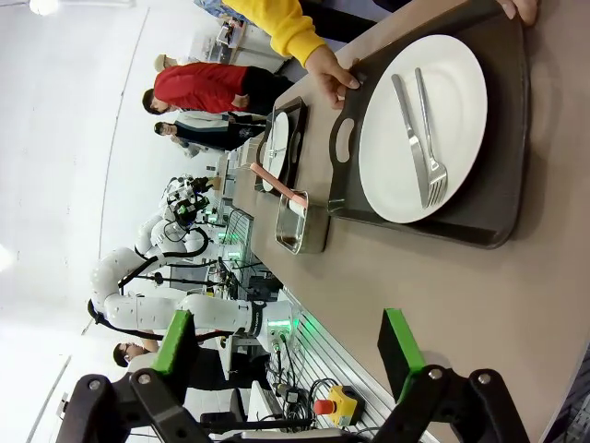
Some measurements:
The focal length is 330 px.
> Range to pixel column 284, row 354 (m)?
1.15
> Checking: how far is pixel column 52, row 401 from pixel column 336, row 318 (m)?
3.45
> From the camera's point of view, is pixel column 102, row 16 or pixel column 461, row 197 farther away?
pixel column 102, row 16
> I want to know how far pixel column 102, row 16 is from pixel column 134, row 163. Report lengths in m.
2.21
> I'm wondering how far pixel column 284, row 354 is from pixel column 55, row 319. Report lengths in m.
4.44
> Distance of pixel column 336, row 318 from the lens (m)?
0.58
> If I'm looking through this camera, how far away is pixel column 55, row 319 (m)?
3.84
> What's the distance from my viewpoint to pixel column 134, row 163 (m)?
4.04
